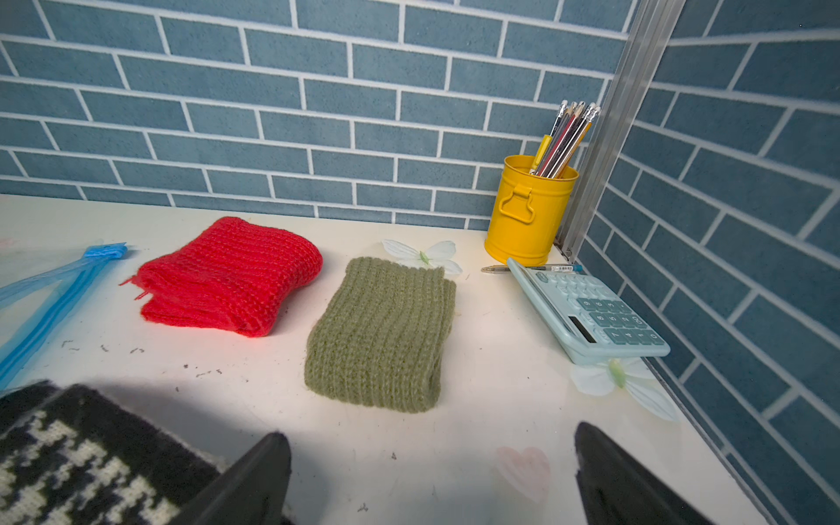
| the black-and-white houndstooth scarf distance along gripper axis | 2.1 cm. |
| end effector lateral offset to the pale-blue calculator | Right by 17.2 cm. |
| TCP centering move for the black-and-white houndstooth scarf | Left by 15.5 cm; down by 5.0 cm. |
